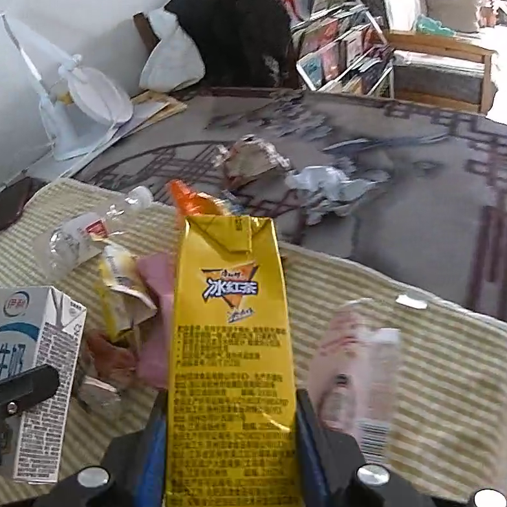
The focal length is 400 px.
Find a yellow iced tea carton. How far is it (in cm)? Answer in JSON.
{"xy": [230, 400], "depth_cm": 11.2}
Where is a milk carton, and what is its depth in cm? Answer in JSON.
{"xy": [50, 425], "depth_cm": 19.3}
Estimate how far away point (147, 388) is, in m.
0.338
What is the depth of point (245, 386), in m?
0.115
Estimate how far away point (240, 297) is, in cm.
13.2
